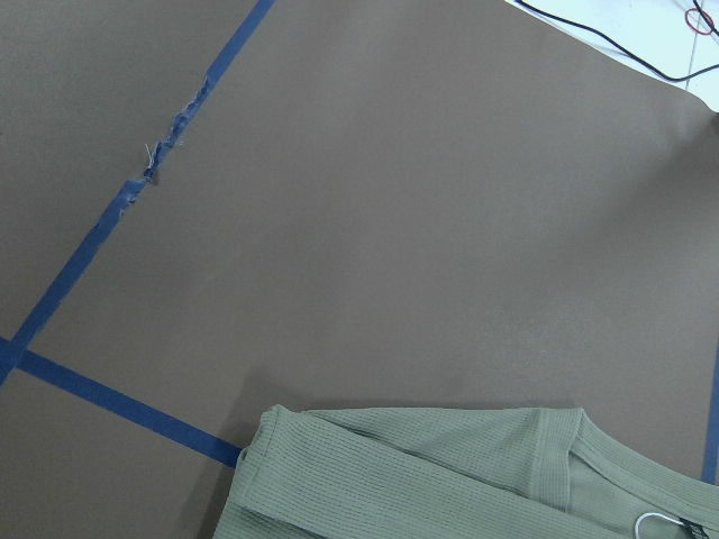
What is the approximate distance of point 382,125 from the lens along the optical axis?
1.186 feet

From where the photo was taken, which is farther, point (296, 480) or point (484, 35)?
point (484, 35)

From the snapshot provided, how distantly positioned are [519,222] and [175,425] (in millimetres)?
250

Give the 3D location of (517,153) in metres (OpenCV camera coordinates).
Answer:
(0.114, -0.087, 0.380)

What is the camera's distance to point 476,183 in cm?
36.3

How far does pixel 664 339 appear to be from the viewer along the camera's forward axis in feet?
1.163

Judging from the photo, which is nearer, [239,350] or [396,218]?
[239,350]

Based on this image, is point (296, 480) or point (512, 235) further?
point (512, 235)

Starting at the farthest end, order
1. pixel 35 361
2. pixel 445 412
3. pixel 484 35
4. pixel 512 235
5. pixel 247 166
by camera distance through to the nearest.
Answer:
pixel 484 35
pixel 512 235
pixel 247 166
pixel 445 412
pixel 35 361

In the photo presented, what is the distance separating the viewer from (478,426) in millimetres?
304

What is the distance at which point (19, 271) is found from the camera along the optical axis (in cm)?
27.8

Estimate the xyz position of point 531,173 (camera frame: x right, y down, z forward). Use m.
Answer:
(0.124, -0.071, 0.376)

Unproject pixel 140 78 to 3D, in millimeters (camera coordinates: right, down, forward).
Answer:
(-139, -124, 332)

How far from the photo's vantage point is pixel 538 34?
426mm

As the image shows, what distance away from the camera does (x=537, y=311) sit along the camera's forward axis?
339mm

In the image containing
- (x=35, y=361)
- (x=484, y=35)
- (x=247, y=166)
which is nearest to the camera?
(x=35, y=361)

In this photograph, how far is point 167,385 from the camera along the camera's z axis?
0.275 m

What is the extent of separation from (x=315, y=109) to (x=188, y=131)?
8.5cm

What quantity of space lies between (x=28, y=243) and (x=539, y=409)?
305 millimetres

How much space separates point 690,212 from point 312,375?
315mm

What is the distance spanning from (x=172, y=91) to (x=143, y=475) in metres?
0.230

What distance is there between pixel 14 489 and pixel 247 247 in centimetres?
16.5

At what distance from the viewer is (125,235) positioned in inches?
11.66
